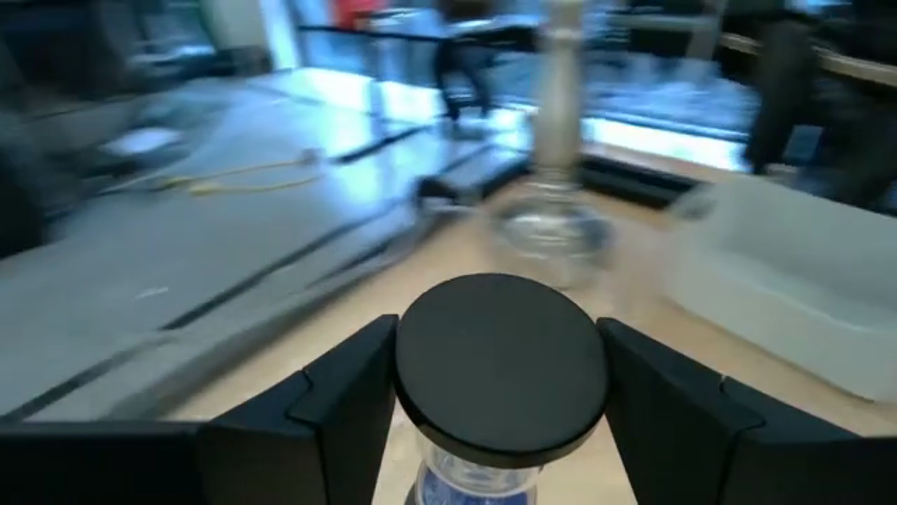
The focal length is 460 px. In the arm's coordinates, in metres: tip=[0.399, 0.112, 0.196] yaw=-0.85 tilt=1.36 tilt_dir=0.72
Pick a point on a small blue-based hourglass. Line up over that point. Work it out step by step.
Small blue-based hourglass: at (499, 372)
Where the gripper would land: (494, 336)
Gap right in the image ≈ 0.000 m
Gap up in the image ≈ -0.017 m
Image right, in the arm's axes = (cos(yaw), sin(yaw)) = (cos(-0.85), sin(-0.85)) = (0.660, -0.751)
Image up, in the arm's axes = (-sin(yaw), cos(yaw)) = (0.751, 0.660)
Move = gap right × image right + gap up × image up = 0.000 × (0.660, -0.751) + (-0.017) × (0.751, 0.660) = (-0.013, -0.011) m
Goal = tip + move = (0.399, 0.112) + (-0.013, -0.011) = (0.386, 0.101) m
Length of the move = √((-0.013)² + (-0.011)²) = 0.017 m
Lined up before the move (within 0.02 m)? 0.017 < 0.02, so yes
